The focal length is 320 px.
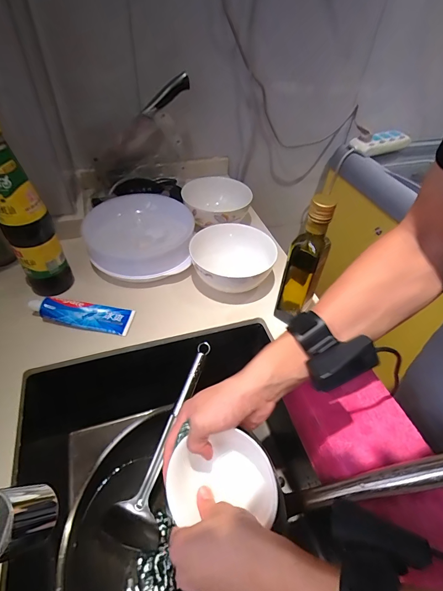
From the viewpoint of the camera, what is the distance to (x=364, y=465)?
386mm

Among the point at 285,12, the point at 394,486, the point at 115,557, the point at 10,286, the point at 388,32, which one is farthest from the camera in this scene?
the point at 388,32

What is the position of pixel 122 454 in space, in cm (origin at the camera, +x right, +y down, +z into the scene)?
(-16.9, 27.3, 54.6)

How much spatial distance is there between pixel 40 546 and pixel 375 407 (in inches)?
20.22

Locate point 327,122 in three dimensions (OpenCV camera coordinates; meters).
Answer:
(0.300, -0.489, 0.900)

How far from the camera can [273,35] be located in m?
0.700

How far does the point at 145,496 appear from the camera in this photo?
485mm

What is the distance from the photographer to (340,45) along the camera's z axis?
776mm

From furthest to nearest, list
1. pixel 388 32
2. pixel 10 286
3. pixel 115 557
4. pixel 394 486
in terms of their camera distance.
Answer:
pixel 388 32, pixel 10 286, pixel 115 557, pixel 394 486

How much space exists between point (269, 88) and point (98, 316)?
677mm

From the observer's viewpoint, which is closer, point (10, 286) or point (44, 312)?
point (44, 312)

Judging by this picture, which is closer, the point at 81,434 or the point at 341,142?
the point at 81,434

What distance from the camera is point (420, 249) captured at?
0.335 metres

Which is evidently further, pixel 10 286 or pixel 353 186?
pixel 353 186

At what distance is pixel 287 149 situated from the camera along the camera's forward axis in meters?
0.931

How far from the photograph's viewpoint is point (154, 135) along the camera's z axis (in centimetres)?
76.4

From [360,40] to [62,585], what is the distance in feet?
3.977

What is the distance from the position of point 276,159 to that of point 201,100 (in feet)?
0.977

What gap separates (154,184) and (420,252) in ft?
1.996

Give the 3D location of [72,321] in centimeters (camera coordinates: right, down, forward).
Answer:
(-24.0, 4.2, 51.3)

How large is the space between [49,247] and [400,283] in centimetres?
50.0

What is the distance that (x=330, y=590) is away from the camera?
0.217 m

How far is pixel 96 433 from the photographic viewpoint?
63.0cm
